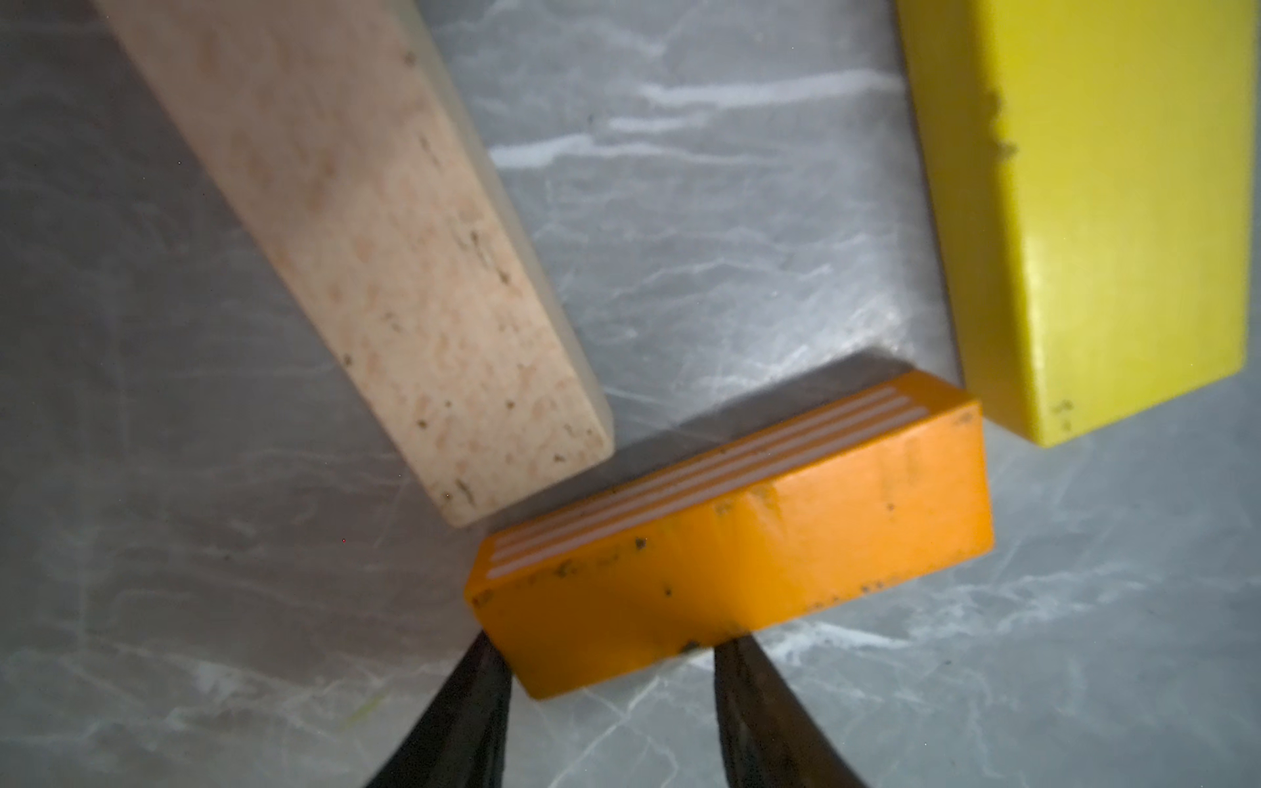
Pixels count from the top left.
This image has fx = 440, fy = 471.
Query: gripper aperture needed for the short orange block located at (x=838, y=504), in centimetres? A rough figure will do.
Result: About 3 cm across.
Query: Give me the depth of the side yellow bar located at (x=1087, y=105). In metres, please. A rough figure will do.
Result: Depth: 0.05 m.
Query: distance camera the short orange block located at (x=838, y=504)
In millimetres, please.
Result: That's 70 mm.
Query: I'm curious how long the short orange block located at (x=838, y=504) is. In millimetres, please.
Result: Around 86 mm long.
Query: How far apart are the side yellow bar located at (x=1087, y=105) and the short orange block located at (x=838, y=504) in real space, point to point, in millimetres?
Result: About 57 mm apart.
